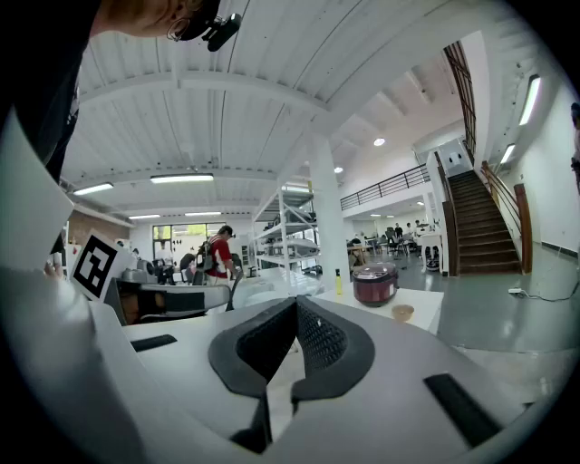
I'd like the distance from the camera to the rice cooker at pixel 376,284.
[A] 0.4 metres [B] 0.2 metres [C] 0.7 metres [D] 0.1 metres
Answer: C
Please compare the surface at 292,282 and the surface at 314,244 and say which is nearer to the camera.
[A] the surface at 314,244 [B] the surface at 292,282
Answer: A
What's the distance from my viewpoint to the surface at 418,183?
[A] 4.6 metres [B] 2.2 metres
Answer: A
